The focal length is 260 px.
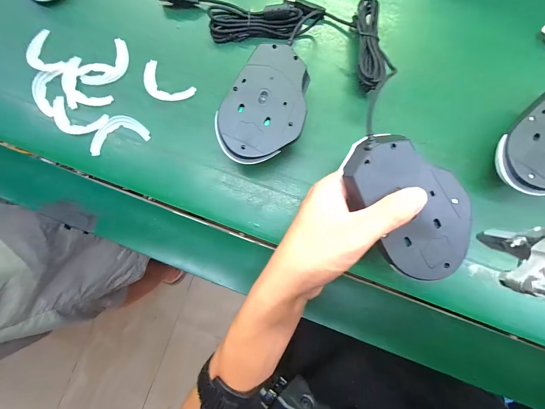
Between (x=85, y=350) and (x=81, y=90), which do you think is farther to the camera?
(x=85, y=350)

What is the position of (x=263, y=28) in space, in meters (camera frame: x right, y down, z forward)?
(-0.010, -0.197, 0.293)

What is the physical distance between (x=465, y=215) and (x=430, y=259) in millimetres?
42

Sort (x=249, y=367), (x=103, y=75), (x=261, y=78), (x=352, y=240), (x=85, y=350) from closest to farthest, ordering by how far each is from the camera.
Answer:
(x=352, y=240) < (x=249, y=367) < (x=261, y=78) < (x=103, y=75) < (x=85, y=350)

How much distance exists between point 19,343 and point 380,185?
549 mm

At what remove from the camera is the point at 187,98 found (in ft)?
0.961

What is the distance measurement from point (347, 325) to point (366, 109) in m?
0.224

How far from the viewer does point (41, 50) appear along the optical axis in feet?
1.025

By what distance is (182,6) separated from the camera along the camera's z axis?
315 mm

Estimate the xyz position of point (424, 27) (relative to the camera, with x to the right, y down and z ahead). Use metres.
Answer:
(0.171, -0.199, 0.293)

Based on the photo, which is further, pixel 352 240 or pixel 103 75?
pixel 103 75

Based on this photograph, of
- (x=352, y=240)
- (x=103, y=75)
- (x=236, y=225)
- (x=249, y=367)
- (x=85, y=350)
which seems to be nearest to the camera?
(x=352, y=240)

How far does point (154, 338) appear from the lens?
3.886ft

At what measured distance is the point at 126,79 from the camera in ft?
0.989

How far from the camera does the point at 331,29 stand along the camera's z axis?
297 millimetres

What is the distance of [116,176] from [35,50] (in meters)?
0.191

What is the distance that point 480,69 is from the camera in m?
0.284

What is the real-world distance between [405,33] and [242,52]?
18.5 centimetres

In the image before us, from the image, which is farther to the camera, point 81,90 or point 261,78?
point 81,90

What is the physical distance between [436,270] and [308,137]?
0.169 meters

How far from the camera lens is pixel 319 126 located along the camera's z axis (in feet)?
0.923

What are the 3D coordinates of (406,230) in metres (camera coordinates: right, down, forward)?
(0.101, 0.020, 0.196)

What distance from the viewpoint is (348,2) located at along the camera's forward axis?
300 mm
